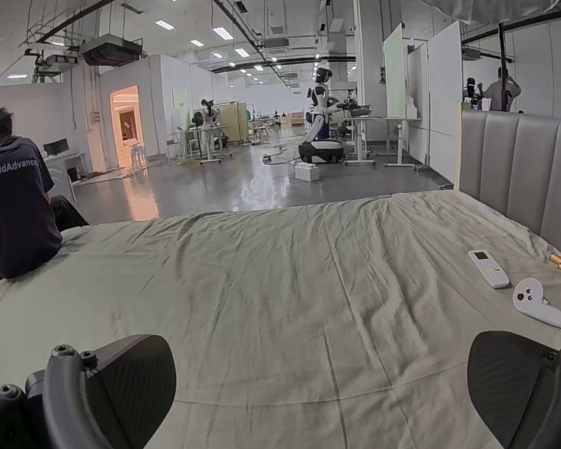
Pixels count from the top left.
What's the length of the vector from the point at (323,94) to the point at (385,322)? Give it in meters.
3.88 meters

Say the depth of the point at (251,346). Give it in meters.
0.41 meters

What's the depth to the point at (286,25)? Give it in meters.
5.98 meters

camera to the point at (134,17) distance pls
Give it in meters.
4.72 meters

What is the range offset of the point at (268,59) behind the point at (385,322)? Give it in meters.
5.74 meters

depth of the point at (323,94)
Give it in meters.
3.63 meters

